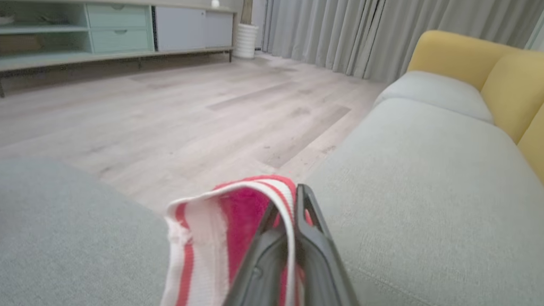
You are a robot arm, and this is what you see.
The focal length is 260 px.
What is the true 3D distance from the point at (23, 280) to the point at (260, 100) (feet)? No need to be exact. Answer: approx. 6 feet
Which is nearest the camera out of the point at (69, 120) and the point at (341, 59)? Answer: the point at (69, 120)
Could you figure out which of the point at (16, 71) and the point at (390, 56) is farther away? Answer: the point at (390, 56)
How far does the camera sit from the point at (260, 100) (feet)? No need to be exact. Answer: approx. 6 feet
Compared with the point at (23, 280), is the point at (381, 202) closer to the camera? (Y/N) Answer: N
How far off is the point at (69, 120) from the point at (341, 59) (feet)? No need to be exact. Answer: approx. 9 feet
